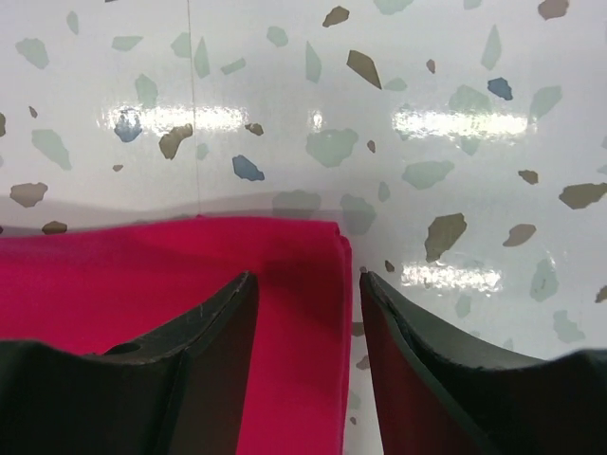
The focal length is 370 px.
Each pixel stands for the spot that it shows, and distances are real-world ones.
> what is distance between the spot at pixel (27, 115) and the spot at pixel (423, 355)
I get 7.8 inches.
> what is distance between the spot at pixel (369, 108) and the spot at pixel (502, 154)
I get 2.3 inches.
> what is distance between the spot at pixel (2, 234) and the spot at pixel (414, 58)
I get 8.5 inches.
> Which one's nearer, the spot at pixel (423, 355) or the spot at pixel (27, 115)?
The spot at pixel (423, 355) is in front.
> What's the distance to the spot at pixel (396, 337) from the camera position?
Around 3.4 inches.
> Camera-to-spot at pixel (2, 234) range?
Somewhere near 7.5 inches.
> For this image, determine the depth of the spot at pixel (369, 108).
It's about 6.1 inches away.
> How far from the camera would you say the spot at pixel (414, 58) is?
About 5.8 inches from the camera.
